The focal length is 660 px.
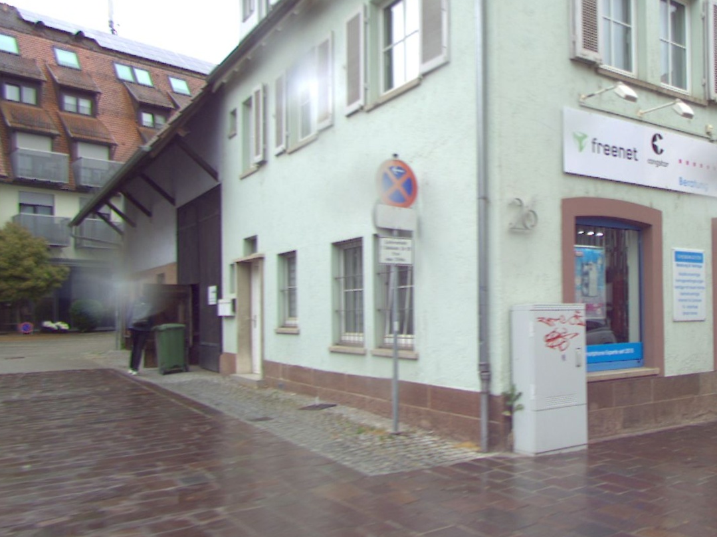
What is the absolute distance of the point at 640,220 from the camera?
763cm

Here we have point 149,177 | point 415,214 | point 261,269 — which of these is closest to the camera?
point 415,214

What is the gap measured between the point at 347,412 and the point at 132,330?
7989 mm

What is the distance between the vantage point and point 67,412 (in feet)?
33.5

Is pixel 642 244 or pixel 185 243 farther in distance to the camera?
pixel 185 243

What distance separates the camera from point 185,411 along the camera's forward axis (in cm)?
970

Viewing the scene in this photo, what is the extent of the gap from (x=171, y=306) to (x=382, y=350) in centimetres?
975

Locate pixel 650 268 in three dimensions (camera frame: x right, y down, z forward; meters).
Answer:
(3.60, -0.01, 7.73)

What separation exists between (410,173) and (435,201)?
1.61 ft

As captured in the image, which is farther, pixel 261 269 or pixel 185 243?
pixel 185 243

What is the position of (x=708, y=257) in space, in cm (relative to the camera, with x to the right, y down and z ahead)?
(461, -15, 820)

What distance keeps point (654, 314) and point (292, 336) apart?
19.5ft

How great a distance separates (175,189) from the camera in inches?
718

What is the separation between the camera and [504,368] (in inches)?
256

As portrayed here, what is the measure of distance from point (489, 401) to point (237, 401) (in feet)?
17.4

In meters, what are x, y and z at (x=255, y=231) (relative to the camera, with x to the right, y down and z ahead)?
(-1.89, -0.65, 12.84)

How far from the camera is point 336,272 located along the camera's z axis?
10.0m

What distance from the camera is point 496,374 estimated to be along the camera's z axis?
656 centimetres

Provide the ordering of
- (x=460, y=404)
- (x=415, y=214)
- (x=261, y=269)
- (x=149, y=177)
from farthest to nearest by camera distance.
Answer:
(x=149, y=177), (x=261, y=269), (x=415, y=214), (x=460, y=404)

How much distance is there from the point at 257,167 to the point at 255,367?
148 inches

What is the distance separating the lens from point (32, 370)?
56.8ft

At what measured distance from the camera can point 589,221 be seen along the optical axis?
739 centimetres
